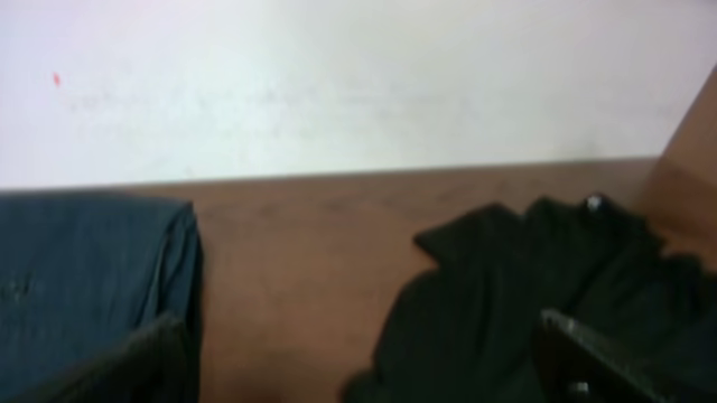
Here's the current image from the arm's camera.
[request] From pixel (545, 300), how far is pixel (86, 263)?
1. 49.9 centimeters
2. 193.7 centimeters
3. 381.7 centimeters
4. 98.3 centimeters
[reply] 1.
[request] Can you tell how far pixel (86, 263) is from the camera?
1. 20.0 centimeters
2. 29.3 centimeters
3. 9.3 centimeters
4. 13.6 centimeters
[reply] 2.
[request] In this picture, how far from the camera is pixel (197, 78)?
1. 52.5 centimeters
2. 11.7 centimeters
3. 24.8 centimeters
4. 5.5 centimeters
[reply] 1.
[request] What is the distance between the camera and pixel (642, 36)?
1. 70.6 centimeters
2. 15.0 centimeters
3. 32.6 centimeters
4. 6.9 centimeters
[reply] 1.
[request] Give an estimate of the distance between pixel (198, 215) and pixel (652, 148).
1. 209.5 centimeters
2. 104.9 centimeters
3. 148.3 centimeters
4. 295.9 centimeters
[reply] 2.
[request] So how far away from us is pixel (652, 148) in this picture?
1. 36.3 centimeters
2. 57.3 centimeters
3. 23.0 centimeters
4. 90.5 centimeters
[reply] 4.
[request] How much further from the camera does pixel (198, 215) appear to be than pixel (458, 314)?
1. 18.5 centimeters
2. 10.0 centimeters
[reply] 2.
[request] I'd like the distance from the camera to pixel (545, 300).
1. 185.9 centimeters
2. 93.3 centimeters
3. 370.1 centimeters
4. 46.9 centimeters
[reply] 4.
